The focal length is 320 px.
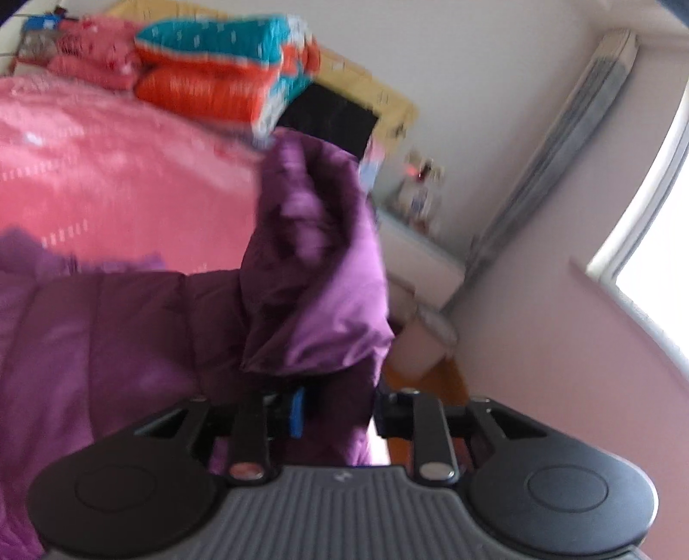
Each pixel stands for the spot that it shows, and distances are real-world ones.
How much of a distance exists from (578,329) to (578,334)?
1.7cm

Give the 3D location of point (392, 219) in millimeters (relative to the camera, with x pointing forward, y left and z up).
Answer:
(1352, -232, 362)

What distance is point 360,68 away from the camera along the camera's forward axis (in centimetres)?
124.6

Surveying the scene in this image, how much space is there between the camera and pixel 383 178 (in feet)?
5.131

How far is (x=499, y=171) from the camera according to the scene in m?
1.516

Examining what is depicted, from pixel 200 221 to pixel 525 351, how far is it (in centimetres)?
126.8

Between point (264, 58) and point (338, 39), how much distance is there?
72.2 centimetres

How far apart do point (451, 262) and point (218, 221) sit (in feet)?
3.647

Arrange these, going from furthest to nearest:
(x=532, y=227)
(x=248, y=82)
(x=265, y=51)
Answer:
1. (x=532, y=227)
2. (x=248, y=82)
3. (x=265, y=51)

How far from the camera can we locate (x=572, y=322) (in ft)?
3.256

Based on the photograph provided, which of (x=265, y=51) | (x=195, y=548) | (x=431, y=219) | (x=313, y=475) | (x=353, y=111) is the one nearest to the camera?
(x=195, y=548)

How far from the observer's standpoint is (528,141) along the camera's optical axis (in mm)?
1411

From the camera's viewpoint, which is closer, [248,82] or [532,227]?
[248,82]

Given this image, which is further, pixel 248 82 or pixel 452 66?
pixel 452 66

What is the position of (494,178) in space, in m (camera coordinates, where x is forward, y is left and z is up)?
(1.541, -0.863, 0.688)

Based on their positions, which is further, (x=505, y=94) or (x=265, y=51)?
(x=505, y=94)

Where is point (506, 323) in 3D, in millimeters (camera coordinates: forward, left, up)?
(1324, -766, -97)

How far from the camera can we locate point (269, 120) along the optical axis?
3.190 ft

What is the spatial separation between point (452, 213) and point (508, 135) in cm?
57.4

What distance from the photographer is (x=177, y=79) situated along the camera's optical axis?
32.58 inches

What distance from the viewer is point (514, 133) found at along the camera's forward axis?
4.578ft

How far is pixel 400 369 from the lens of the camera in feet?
4.453

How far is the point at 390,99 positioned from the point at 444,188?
55.9 centimetres
